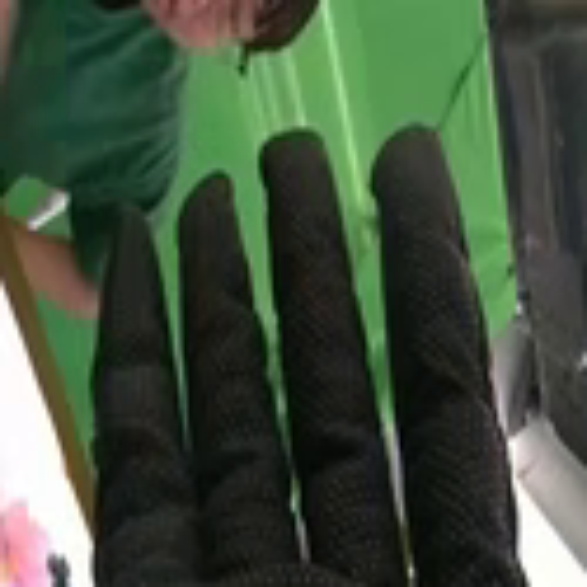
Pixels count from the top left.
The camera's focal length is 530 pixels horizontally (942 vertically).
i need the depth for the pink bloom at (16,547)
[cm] 36.1 cm
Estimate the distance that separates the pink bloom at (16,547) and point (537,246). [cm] 286.2 cm
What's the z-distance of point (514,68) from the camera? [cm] 263.1 cm
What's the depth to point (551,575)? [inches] 117.7 in
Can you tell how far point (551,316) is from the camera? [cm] 299.4 cm
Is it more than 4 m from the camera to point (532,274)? no
